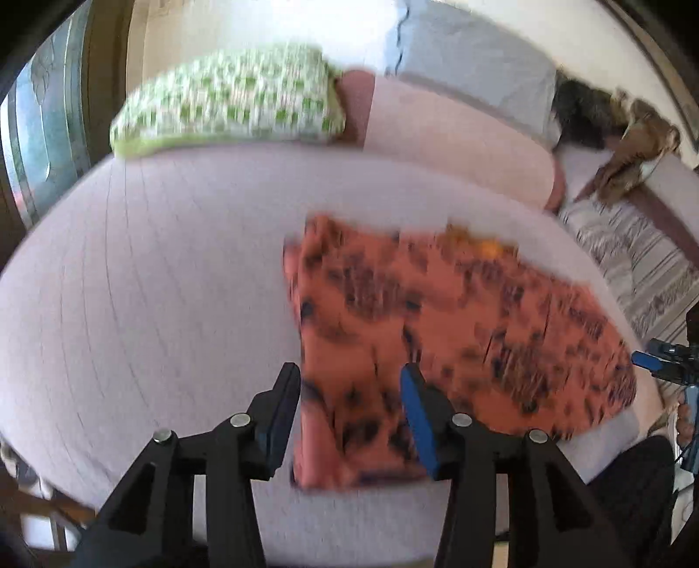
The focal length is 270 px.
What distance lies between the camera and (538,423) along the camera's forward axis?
14.9 cm

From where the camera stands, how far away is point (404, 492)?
126 mm

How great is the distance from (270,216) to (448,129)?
515mm

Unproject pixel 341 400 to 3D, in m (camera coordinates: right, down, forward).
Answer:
(-0.003, 0.053, 0.133)

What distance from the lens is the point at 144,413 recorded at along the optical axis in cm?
12.1

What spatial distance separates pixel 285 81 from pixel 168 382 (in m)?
0.50

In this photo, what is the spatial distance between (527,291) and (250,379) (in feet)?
0.96

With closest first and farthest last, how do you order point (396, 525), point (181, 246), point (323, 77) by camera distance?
1. point (396, 525)
2. point (181, 246)
3. point (323, 77)

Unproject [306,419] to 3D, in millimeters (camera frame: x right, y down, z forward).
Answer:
(-20, 58, 120)

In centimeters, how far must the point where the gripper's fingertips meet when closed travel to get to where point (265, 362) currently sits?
6.6

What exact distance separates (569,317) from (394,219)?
0.26 metres

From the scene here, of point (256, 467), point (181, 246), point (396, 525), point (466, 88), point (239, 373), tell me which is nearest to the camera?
point (256, 467)

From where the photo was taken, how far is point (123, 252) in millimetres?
196

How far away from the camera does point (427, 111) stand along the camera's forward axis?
49.9cm

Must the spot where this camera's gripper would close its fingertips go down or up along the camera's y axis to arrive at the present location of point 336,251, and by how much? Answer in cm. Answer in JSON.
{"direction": "up", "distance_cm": 7.4}

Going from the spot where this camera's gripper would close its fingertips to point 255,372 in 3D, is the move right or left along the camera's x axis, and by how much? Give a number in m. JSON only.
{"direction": "left", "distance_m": 0.059}

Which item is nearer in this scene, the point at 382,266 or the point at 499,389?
the point at 499,389

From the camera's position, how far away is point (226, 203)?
10.82 inches

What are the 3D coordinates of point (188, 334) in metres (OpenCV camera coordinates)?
(-0.112, 0.025, 0.165)

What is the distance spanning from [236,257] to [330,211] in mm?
129

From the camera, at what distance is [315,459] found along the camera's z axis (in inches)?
4.44

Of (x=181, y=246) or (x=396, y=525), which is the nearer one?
(x=396, y=525)

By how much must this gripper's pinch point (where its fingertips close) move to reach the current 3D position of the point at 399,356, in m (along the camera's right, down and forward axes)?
(0.033, 0.001, 0.034)

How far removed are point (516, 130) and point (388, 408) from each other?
0.84 m

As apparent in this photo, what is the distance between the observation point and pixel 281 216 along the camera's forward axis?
27.6 centimetres

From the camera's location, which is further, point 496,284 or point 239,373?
point 496,284

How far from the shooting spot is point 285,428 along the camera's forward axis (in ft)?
0.27
